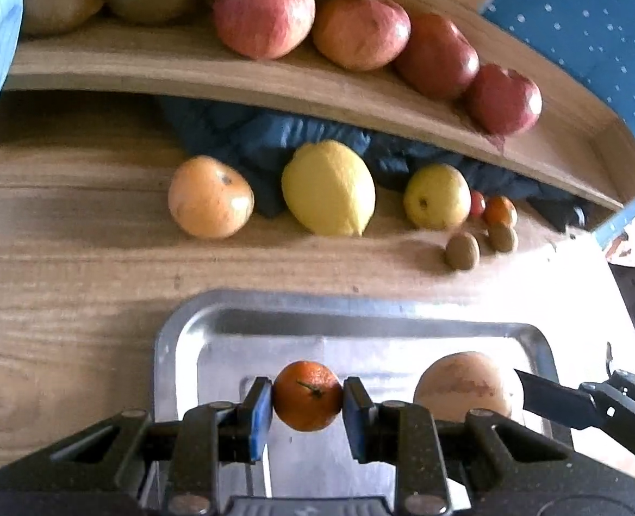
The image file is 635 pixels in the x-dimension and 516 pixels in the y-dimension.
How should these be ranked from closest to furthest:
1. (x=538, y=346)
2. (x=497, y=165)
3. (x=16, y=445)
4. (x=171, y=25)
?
(x=16, y=445) → (x=171, y=25) → (x=538, y=346) → (x=497, y=165)

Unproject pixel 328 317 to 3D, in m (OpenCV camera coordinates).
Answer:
(0.006, 0.033, 0.221)

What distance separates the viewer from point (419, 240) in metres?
0.305

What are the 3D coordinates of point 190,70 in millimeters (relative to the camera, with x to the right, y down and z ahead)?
(-72, -109, 206)

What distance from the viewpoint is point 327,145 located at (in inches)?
9.33

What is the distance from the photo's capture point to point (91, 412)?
0.510 ft

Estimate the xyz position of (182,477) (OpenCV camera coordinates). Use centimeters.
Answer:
(-2.4, 4.0, 6.2)

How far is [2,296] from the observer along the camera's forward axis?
0.531 feet

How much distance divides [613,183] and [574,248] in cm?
12.3

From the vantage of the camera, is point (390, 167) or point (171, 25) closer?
point (171, 25)

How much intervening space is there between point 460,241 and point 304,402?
8.31 inches

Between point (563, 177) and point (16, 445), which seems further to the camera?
point (563, 177)

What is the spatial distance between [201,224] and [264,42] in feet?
0.368

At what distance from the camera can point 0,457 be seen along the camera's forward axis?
0.124 metres

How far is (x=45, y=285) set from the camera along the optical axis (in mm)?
176

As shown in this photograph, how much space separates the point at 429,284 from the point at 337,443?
138mm

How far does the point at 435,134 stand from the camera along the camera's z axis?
0.273m

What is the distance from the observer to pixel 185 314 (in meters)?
0.186

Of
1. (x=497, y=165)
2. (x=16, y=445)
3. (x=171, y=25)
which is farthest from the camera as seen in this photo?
(x=497, y=165)

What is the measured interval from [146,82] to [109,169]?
6.4 cm

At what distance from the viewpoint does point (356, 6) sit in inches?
8.85

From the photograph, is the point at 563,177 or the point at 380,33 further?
the point at 563,177

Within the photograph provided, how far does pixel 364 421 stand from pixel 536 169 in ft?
1.060
